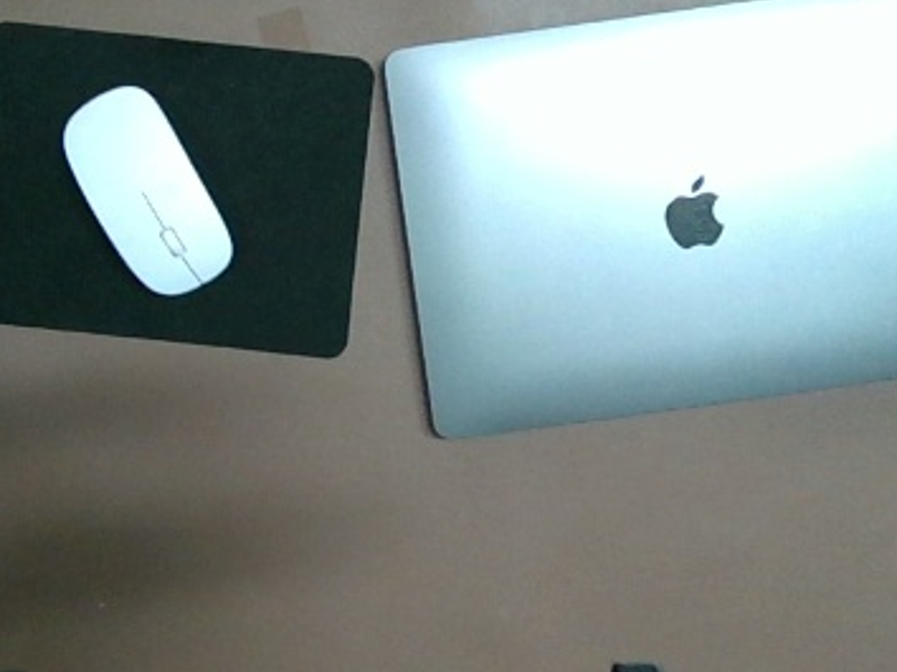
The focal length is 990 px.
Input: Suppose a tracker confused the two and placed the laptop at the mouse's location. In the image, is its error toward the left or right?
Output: Left.
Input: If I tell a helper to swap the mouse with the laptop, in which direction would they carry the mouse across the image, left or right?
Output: Right.
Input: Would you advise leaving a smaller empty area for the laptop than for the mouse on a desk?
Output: No.
